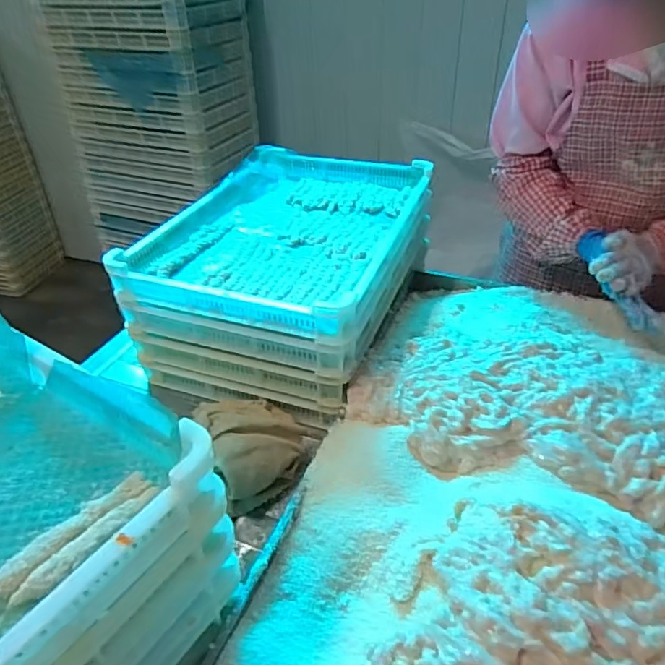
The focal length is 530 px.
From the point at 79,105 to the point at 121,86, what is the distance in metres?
0.221

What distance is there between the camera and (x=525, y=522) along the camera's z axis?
51.2 cm

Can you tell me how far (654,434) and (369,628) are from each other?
15.43 inches

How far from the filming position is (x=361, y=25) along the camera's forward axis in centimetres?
190.1

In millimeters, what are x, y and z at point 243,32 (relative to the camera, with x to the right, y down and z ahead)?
(-315, -1060, 1857)

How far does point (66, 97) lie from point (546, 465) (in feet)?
6.369

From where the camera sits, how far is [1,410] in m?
0.528

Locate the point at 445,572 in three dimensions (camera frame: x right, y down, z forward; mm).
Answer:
(109, 232, 509)

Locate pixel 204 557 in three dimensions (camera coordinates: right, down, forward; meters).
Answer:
(-0.109, 0.192, 0.448)

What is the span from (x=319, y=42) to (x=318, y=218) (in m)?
1.261

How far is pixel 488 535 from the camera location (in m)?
0.517

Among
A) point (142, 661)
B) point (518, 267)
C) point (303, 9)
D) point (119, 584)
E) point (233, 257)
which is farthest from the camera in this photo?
point (303, 9)

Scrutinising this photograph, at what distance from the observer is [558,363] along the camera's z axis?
0.717 metres

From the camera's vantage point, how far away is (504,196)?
3.290 ft

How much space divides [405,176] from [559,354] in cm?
58.4

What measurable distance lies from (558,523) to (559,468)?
104 millimetres

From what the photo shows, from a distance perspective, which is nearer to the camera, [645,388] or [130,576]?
[130,576]

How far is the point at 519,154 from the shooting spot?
98.8 cm

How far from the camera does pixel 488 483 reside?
61.1 centimetres

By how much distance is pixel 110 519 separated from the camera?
1.326ft

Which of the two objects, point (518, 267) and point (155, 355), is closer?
point (155, 355)

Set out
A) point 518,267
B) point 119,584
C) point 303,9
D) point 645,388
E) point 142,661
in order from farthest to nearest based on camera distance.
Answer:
1. point 303,9
2. point 518,267
3. point 645,388
4. point 142,661
5. point 119,584

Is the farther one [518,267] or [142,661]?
[518,267]
